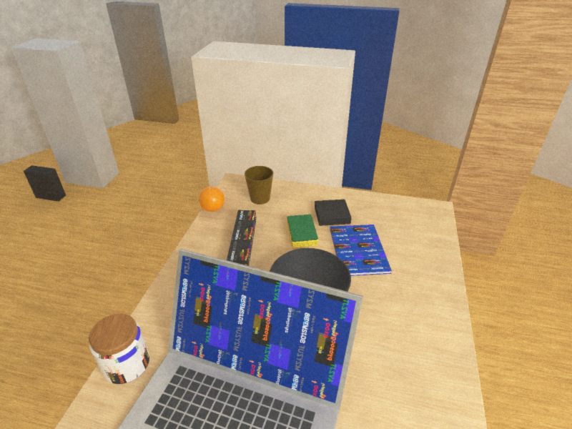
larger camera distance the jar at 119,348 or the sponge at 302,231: The sponge
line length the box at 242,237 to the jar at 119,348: 0.40 m
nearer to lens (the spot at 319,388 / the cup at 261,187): The spot at 319,388
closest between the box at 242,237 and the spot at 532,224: The box at 242,237
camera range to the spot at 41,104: 2.35 m
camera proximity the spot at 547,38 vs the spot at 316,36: The spot at 547,38
